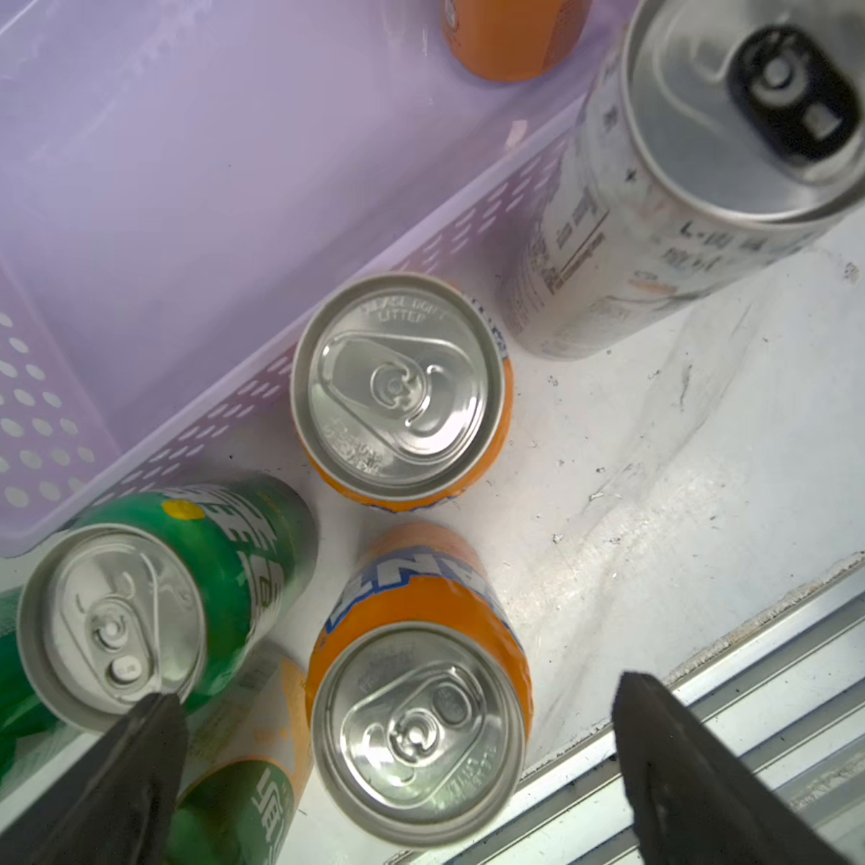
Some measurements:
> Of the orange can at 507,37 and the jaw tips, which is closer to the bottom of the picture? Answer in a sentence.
The jaw tips are nearer the bottom of the picture than the orange can at 507,37.
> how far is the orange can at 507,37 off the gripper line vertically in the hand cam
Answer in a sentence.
The gripper's vertical error to the orange can at 507,37, expressed in its own frame, is 13.3 cm up.
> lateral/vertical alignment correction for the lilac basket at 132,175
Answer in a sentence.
Depth aside, aligning with the lilac basket needs a move of 11.4 cm to the left and 8.7 cm up.
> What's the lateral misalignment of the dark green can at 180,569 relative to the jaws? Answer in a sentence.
Compared with the fingertips, the dark green can at 180,569 sits off to the side by 4.9 cm to the left.
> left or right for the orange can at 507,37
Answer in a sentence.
In this image, the orange can at 507,37 sits on the gripper's right.
